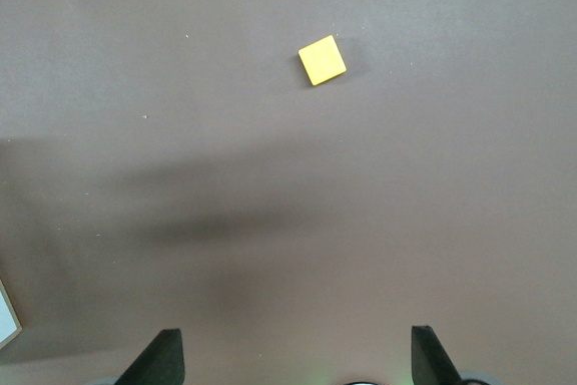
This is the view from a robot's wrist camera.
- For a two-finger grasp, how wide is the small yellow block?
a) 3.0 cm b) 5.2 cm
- b)
